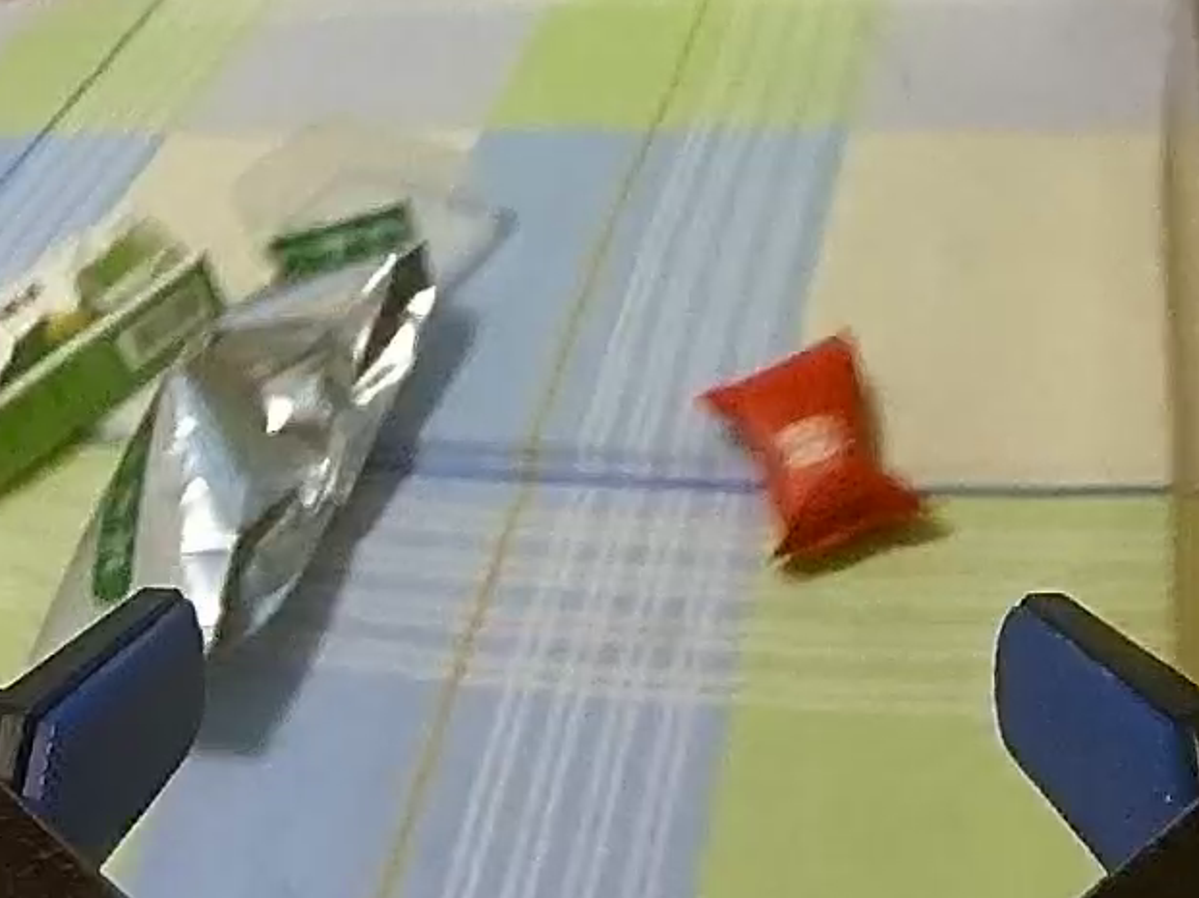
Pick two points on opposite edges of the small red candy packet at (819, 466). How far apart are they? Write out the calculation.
Real size: about 5.7 cm
Opposite edges: (774, 366), (854, 544)
Size in the image = sqrt((854 - 774)^2 + (544 - 366)^2) = 195 px
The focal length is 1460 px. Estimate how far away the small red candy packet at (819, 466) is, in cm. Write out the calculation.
Distance from the camera = focal length * real size / size in the image = 1460 * 5.7 / 195 = 42.7 cm
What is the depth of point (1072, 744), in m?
0.11
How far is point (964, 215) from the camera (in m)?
0.49
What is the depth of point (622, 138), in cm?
56.0
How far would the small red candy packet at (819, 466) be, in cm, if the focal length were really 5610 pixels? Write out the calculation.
Distance from the camera = focal length * real size / size in the image = 5610 * 5.7 / 195 = 164.0 cm
